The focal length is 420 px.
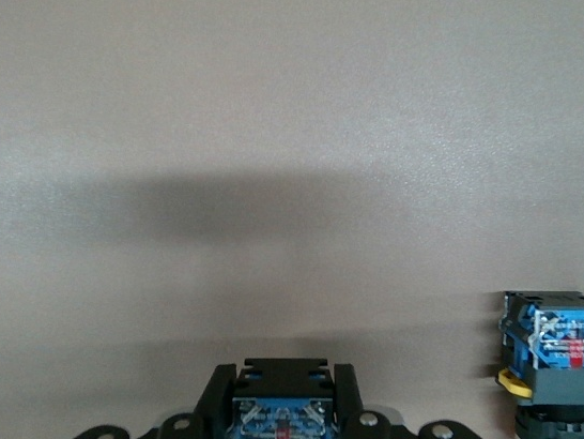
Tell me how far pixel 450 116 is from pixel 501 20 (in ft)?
0.139

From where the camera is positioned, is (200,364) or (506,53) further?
(200,364)

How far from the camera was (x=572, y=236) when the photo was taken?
6.72 inches

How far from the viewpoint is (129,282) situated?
0.616ft

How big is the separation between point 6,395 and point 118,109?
0.473ft

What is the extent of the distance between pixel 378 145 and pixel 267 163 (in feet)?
0.155

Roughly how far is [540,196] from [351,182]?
0.081 m

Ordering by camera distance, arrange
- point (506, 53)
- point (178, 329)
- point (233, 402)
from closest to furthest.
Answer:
point (233, 402) < point (506, 53) < point (178, 329)

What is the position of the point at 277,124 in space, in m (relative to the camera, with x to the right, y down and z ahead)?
(-0.006, -0.040, 0.177)

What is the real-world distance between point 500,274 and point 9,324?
8.79 inches

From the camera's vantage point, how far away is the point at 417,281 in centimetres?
17.7

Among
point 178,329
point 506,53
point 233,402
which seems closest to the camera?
point 233,402

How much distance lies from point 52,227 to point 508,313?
0.204 m

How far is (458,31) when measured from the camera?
168 millimetres

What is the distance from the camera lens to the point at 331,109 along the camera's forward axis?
175mm

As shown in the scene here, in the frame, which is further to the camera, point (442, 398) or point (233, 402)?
point (442, 398)

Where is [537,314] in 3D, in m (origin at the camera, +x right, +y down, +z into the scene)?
(0.094, 0.036, 0.151)

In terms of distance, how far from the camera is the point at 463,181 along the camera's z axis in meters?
0.173

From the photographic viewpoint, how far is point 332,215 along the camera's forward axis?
7.02 inches

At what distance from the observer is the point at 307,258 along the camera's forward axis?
0.181m

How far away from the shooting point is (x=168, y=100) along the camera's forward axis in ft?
0.589

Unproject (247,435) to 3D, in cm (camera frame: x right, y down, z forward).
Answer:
(-1.4, 7.0, 13.2)

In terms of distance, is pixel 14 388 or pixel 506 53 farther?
pixel 14 388
